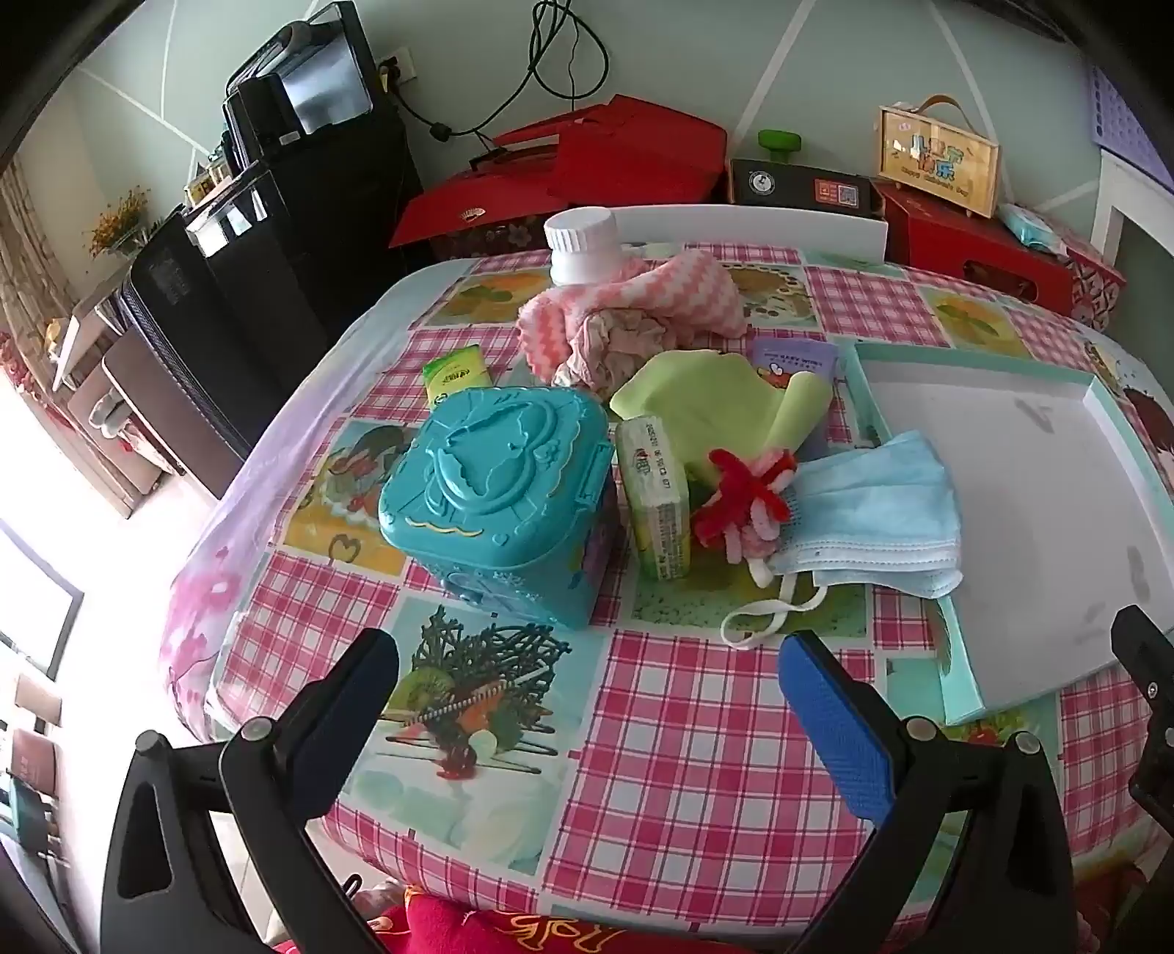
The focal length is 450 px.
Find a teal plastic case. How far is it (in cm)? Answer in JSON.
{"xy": [499, 492], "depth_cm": 14.3}
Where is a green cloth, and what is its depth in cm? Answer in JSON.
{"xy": [704, 404], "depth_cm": 22.4}
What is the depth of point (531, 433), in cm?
15.5
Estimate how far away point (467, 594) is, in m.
0.20
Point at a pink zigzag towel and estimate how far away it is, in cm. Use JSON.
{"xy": [654, 289], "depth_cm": 24.4}
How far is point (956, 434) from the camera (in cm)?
21.1
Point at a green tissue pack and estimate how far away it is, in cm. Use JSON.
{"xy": [653, 500], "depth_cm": 16.0}
